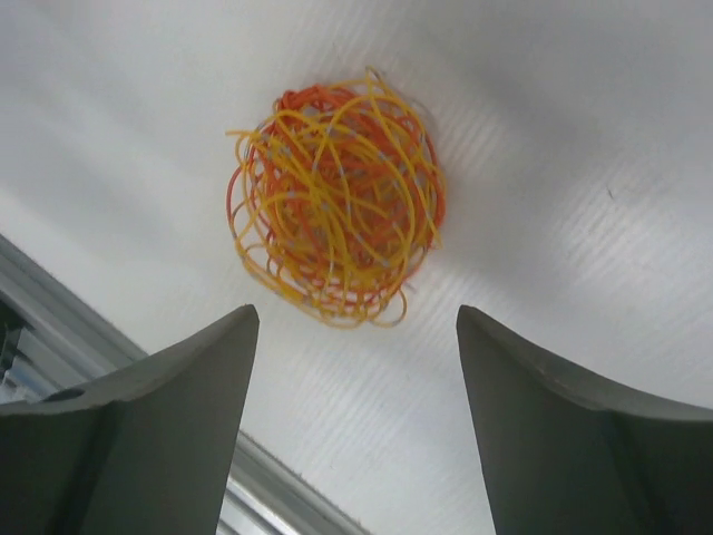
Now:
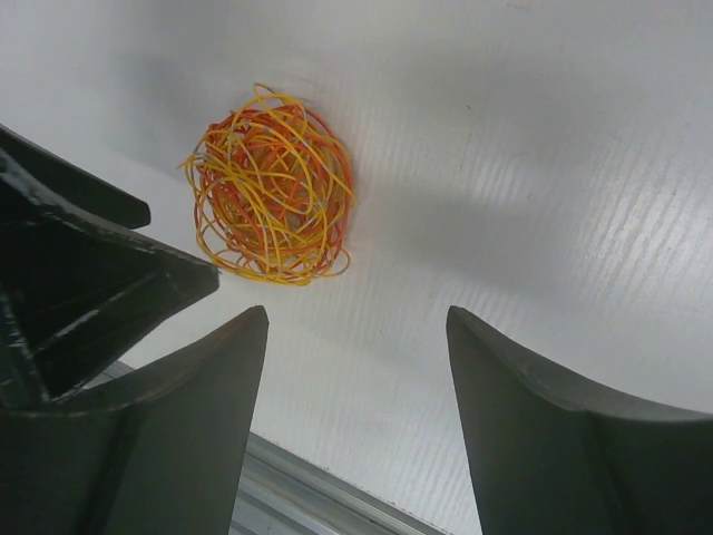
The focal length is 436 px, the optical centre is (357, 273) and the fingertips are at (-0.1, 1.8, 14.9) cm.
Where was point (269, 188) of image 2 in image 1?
[354, 222]
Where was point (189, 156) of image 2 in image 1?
[251, 131]
